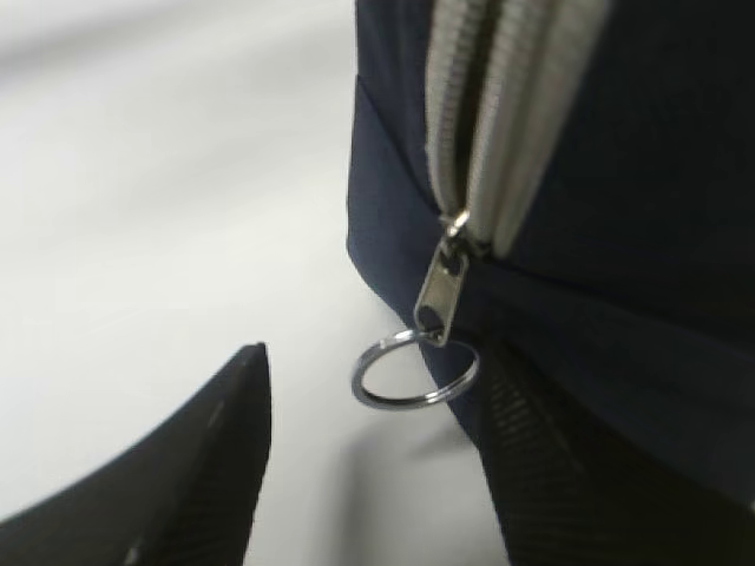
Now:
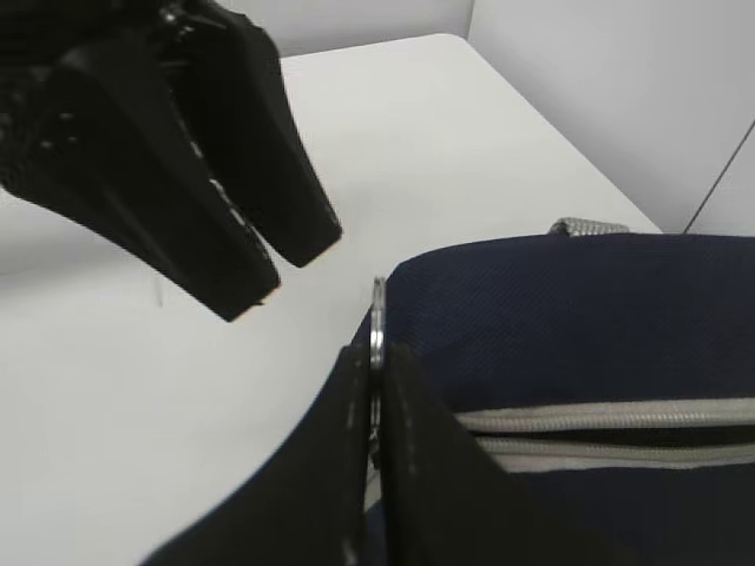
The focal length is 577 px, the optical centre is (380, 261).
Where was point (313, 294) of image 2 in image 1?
[188, 105]
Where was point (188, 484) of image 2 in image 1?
[26, 341]
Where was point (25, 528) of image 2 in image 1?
out of view
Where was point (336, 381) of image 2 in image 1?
on the gripper
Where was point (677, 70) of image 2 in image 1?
out of view
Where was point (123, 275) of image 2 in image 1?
out of view
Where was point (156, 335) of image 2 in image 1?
out of view
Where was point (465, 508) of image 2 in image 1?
on the gripper
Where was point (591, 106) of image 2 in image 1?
out of view
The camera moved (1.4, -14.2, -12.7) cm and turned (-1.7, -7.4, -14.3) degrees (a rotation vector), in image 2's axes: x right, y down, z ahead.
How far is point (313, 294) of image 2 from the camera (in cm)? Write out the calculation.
Same point in image 1: (188, 105)
Lens distortion: small
Without the rotation = (188, 105) rotated by (1.7, 7.4, 14.3) degrees = (311, 59)
Parallax in y = 59 - 294 = -235 px
Pixels from centre = 59 - 261 = -202 px
Depth = (focal length × move down - pixels from centre × move ahead) / parallax = (577 × (-14.2) - (-202) × (-12.7)) / (-235) = (-8193.4 - 2565.4) / (-235) = -10758.8 / (-235) = 45.8 cm
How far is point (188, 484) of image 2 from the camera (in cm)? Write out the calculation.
Same point in image 1: (26, 341)
Lens distortion: small
Without the rotation = (26, 341) rotated by (1.7, 7.4, 14.3) degrees = (115, 244)
Parallax in y = 244 - 484 = -240 px
Pixels from centre = 244 - 261 = -17 px
Depth = (focal length × move down - pixels from centre × move ahead) / parallax = (577 × (-14.2) - (-17) × (-12.7)) / (-240) = (-8193.4 - 215.9) / (-240) = -8409.3 / (-240) = 35.0 cm
